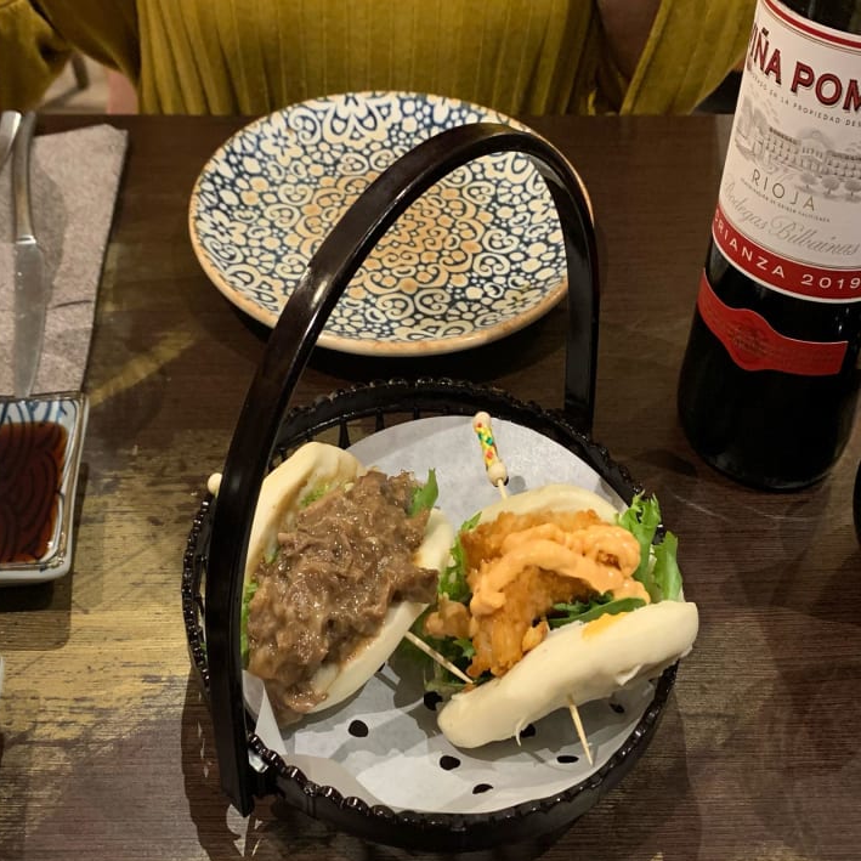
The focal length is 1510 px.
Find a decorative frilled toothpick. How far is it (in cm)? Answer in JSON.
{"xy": [500, 485], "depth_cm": 61.3}
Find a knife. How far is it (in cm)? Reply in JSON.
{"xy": [26, 267], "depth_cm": 78.3}
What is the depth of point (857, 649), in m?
0.630
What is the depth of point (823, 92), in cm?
54.4
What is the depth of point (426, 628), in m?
0.571
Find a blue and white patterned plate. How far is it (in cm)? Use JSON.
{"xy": [415, 264], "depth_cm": 78.8}
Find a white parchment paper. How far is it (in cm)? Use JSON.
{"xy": [394, 697], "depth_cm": 58.3}
